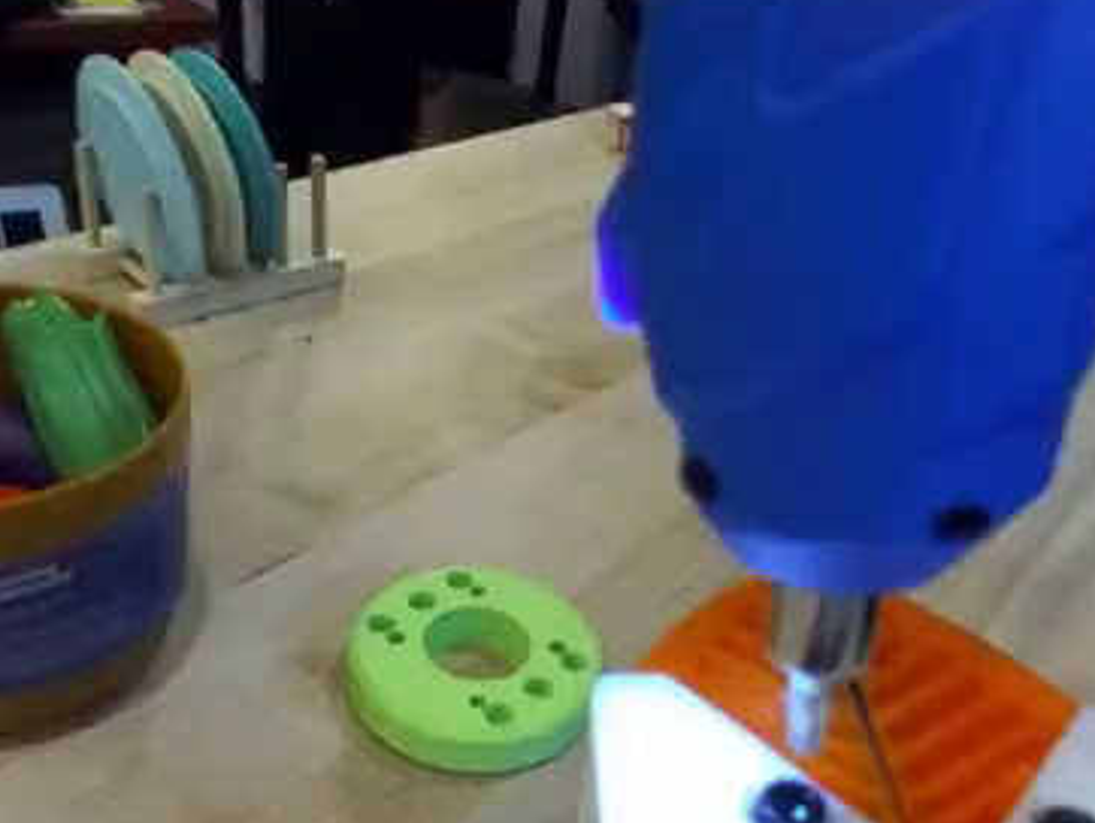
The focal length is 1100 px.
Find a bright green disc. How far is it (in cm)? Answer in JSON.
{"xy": [470, 645], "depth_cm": 40.8}
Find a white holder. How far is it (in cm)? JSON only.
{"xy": [173, 301], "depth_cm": 57.7}
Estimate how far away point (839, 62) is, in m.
0.084
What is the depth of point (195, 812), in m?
0.337
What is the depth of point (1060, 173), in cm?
8.5
